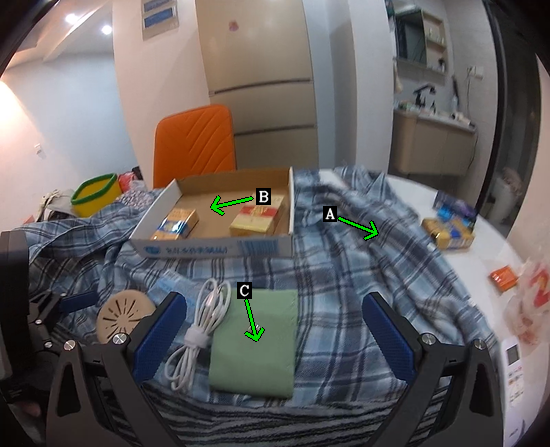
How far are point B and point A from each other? 27.4 cm
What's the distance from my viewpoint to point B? 36.8 cm
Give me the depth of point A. 24.6 cm
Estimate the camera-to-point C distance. 15.8 cm
